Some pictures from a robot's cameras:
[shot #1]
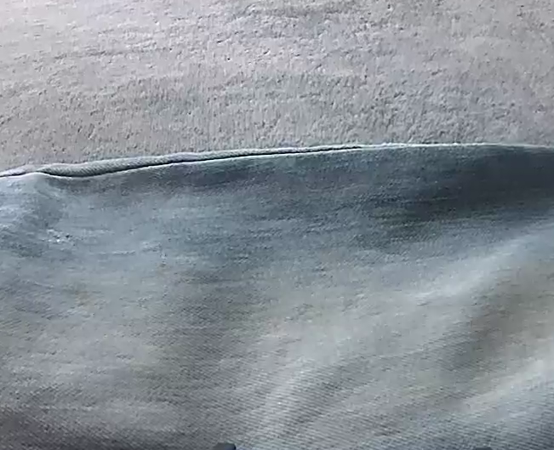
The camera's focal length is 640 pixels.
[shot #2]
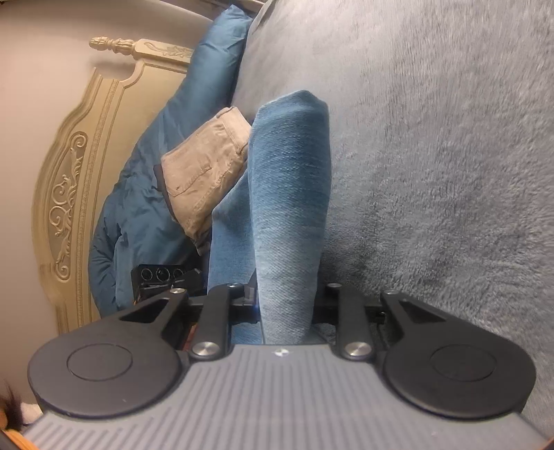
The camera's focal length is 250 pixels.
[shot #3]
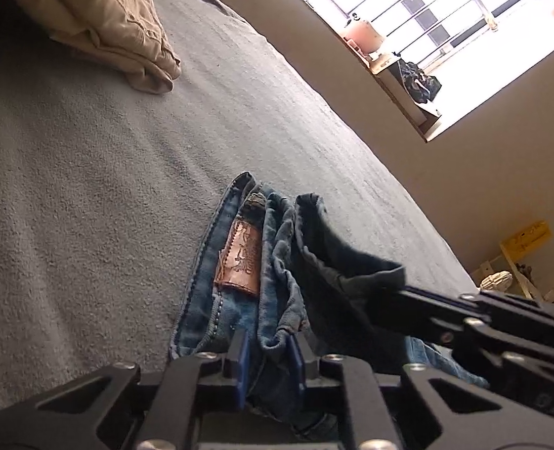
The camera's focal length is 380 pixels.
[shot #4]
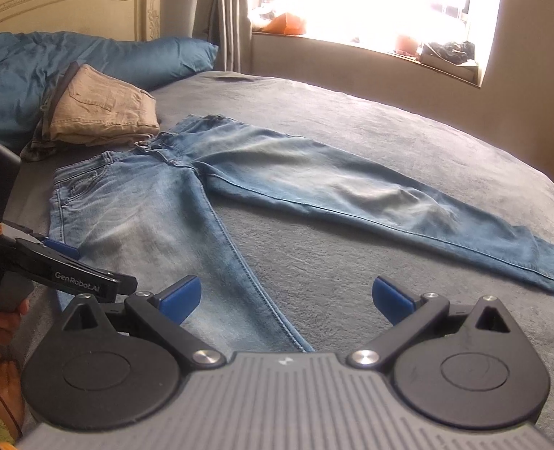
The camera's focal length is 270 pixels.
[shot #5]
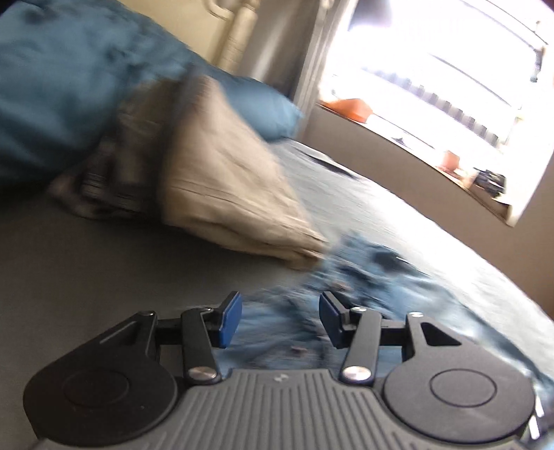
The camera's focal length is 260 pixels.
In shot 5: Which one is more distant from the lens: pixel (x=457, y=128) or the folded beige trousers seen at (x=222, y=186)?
Pixel (x=457, y=128).
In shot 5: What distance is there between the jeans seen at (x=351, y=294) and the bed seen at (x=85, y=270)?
About 280mm apart.
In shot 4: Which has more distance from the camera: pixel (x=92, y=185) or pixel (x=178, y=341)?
The more distant is pixel (x=92, y=185).
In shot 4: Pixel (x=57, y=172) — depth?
Depth: 379mm.
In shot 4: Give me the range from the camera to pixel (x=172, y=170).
Roughly 394mm from the viewpoint.
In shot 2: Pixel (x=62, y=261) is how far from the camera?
Close to 915mm.
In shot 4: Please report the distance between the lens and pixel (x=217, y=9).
Close to 1201mm.
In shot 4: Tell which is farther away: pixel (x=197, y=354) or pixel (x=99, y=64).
Pixel (x=99, y=64), it's more distant.
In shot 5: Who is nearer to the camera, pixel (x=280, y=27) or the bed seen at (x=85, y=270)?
The closer one is the bed seen at (x=85, y=270).
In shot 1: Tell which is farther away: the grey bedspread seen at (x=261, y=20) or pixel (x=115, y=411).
My answer is the grey bedspread seen at (x=261, y=20).
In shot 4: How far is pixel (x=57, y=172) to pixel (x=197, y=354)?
About 525mm.
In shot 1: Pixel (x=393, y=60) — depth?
About 329mm from the camera.
